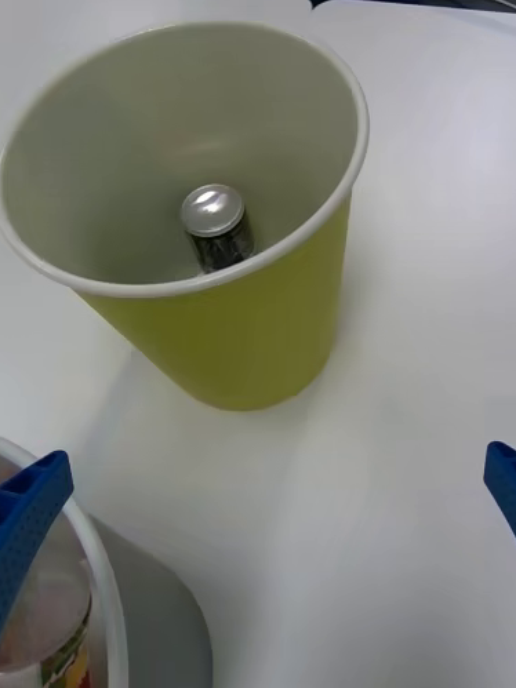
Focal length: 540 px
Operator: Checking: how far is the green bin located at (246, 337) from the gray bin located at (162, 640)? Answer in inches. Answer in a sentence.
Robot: The direct distance between the green bin located at (246, 337) and the gray bin located at (162, 640) works out to 6 in.
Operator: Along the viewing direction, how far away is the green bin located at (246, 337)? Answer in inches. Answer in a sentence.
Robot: The green bin located at (246, 337) sits 12 in from the camera.
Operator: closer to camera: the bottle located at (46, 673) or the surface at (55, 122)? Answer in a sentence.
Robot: Between the bottle located at (46, 673) and the surface at (55, 122), the one more in the foreground is the bottle located at (46, 673).
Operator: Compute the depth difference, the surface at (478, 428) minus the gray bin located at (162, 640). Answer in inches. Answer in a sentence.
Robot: The depth of the surface at (478, 428) minus the depth of the gray bin located at (162, 640) comes out to 6 in.
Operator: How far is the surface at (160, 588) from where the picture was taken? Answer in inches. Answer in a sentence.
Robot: From the look of it, the surface at (160, 588) is 12 in from the camera.
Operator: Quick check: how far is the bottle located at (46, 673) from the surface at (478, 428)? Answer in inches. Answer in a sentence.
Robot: The surface at (478, 428) lies at a distance from the bottle located at (46, 673) of about 13 in.
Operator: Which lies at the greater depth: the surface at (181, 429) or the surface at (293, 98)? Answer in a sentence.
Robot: From the camera's viewpoint, the farther of the surface at (181, 429) and the surface at (293, 98) is the surface at (181, 429).
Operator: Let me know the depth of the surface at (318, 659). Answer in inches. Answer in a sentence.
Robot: The surface at (318, 659) has a depth from the camera of 14 in.
